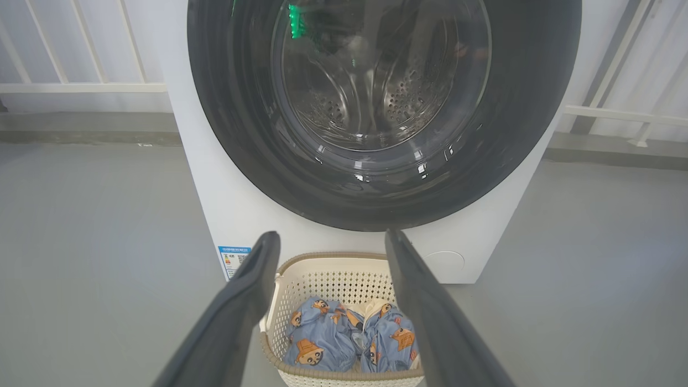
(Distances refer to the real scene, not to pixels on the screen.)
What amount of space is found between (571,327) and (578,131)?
1.359 metres

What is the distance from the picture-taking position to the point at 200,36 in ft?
1.029

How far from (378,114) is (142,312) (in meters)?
0.618

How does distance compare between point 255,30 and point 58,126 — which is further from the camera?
point 58,126

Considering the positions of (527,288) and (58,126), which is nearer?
(527,288)

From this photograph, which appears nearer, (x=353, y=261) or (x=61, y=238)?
(x=353, y=261)

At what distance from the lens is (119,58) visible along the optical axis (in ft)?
3.284

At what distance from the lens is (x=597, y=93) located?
1275 mm

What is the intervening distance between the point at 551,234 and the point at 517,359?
1.582ft

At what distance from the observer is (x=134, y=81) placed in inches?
41.64

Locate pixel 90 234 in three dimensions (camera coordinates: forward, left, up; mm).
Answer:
(722, 700, -114)

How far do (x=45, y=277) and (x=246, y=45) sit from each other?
746mm

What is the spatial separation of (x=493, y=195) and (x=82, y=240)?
1.002 m

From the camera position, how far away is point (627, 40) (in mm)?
1106

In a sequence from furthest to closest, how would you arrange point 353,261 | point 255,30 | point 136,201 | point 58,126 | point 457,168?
point 58,126, point 136,201, point 353,261, point 457,168, point 255,30

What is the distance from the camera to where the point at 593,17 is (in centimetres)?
33.6

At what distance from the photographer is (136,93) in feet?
3.708

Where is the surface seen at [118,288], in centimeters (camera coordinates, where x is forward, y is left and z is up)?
(59.5, 50.7, -21.6)

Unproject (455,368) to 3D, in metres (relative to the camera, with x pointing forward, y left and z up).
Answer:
(0.064, -0.026, -0.041)

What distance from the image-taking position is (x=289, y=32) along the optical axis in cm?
35.3

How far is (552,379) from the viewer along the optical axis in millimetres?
495

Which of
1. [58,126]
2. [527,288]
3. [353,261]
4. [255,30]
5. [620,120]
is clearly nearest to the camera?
[255,30]

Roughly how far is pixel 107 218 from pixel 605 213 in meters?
1.630
